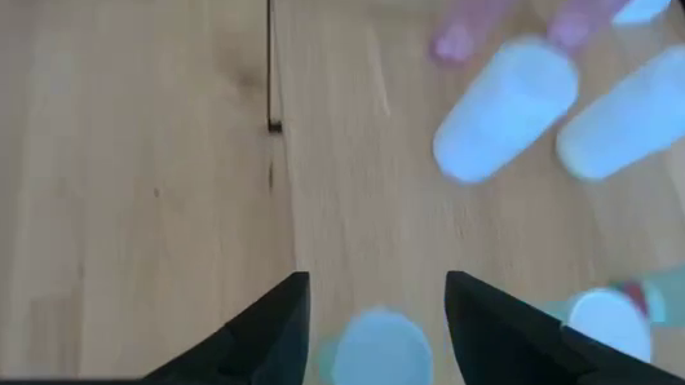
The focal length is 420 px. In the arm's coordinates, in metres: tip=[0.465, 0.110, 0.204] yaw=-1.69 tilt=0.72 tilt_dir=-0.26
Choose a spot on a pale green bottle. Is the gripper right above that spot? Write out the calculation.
Pale green bottle: pixel (376, 363)
Spot straight below the gripper: (346, 323)
Offset right in the image ≈ 0.000 m
Offset up in the image ≈ -0.016 m
Image right, in the arm's axes = (cos(yaw), sin(yaw)) = (cos(-1.69), sin(-1.69)) = (-0.119, -0.993)
Image up, in the arm's axes = (-sin(yaw), cos(yaw)) = (0.993, -0.119)
Move = offset right × image right + offset up × image up = 0.000 × (-0.119, -0.993) + (-0.016) × (0.993, -0.119) = (-0.016, 0.002) m
Goal = tip + move = (0.465, 0.110) + (-0.016, 0.002) = (0.449, 0.112) m
Distance to move = √((-0.016)² + 0.002²) = 0.016 m
Lined up (within 0.02 m)? 0.016 < 0.02, so yes
